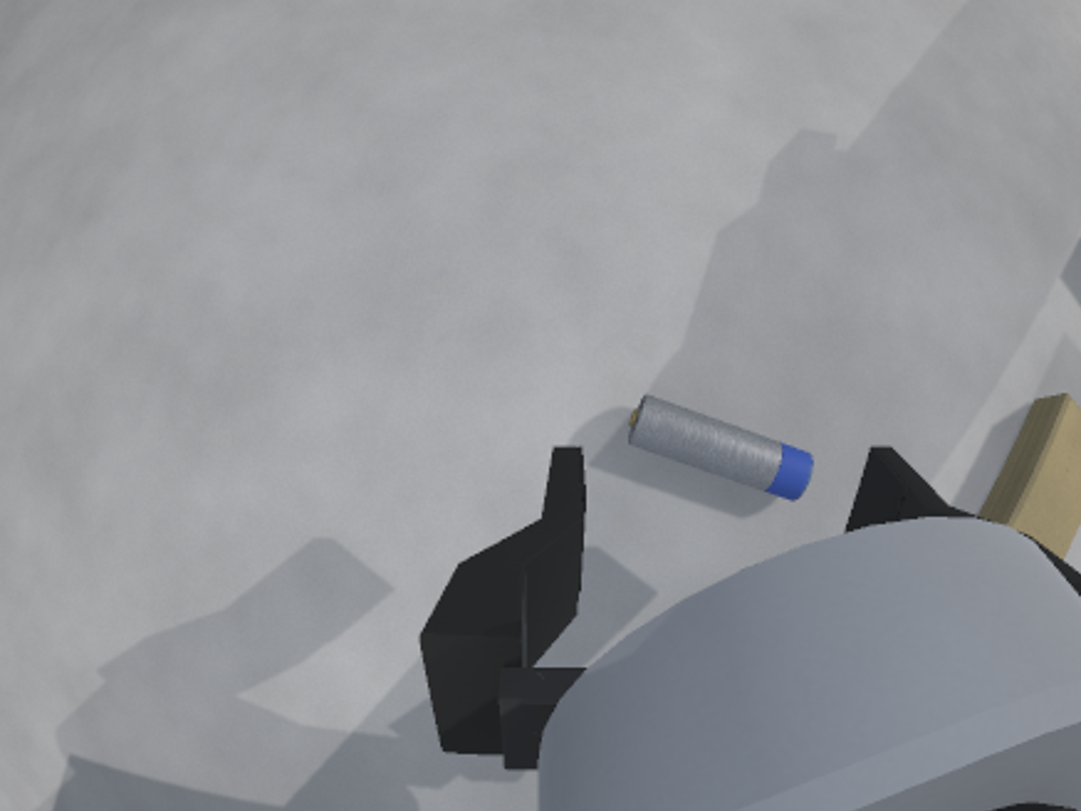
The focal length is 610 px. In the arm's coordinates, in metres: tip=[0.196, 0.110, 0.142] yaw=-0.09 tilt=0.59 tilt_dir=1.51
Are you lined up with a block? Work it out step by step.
Block: at (1050, 473)
Going straight down, the gripper lands at: (686, 491)
Offset right in the picture ≈ 0.118 m
Offset up in the picture ≈ 0.002 m
Picture right, in the arm's axes = (cos(yaw), sin(yaw)) = (cos(-0.09), sin(-0.09)) = (0.996, -0.090)
Picture up, in the arm's axes = (-sin(yaw), cos(yaw)) = (0.090, 0.996)
Move = offset right · picture right + offset up · picture up = 0.118 · (0.996, -0.090) + 0.002 · (0.090, 0.996) = (0.118, -0.009) m
New position = tip + move = (0.196, 0.110) + (0.118, -0.009) = (0.314, 0.101) m
Length of the move = √(0.118² + (-0.009)²) = 0.118 m
Lined up (within 0.02 m)? 0.118 ≥ 0.02, so no
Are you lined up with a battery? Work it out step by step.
Battery: at (721, 448)
Going straight down, the gripper lands at: (686, 491)
Offset right in the picture ≈ 0.007 m
Offset up in the picture ≈ 0.012 m
Picture right, in the arm's axes = (cos(yaw), sin(yaw)) = (cos(-0.09), sin(-0.09)) = (0.996, -0.090)
Picture up, in the arm's axes = (-sin(yaw), cos(yaw)) = (0.090, 0.996)
Move = offset right · picture right + offset up · picture up = 0.007 · (0.996, -0.090) + 0.012 · (0.090, 0.996) = (0.008, 0.011) m
New position = tip + move = (0.196, 0.110) + (0.008, 0.011) = (0.204, 0.121) m
Length of the move = √(0.008² + 0.011²) = 0.014 m
Lined up (within 0.02 m)? 0.014 < 0.02, so yes
